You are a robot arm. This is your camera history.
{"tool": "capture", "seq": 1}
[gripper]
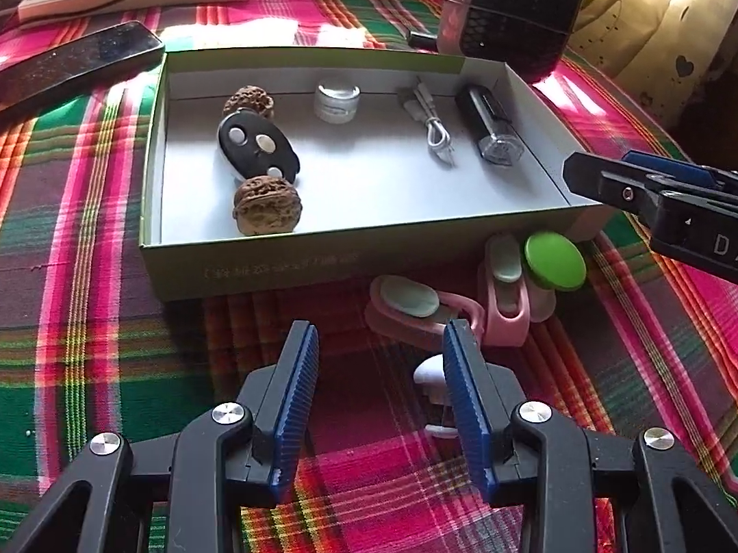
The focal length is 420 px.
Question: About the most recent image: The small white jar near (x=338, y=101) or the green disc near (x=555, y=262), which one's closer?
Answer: It's the green disc.

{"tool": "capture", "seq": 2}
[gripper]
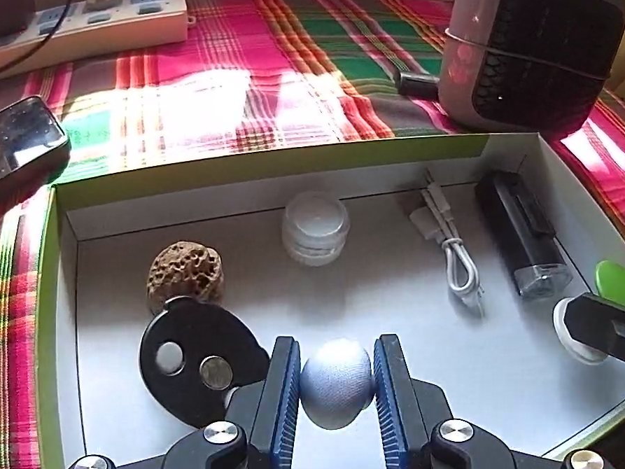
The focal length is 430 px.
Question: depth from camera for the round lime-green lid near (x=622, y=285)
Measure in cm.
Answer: It's 14.1 centimetres away.

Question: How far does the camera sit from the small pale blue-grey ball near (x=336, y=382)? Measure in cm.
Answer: Close to 10.5 centimetres.

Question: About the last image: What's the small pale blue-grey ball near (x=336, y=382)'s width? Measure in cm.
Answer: I'd put it at 2.3 centimetres.

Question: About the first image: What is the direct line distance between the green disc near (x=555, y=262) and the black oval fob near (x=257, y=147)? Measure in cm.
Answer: ~14.4 centimetres

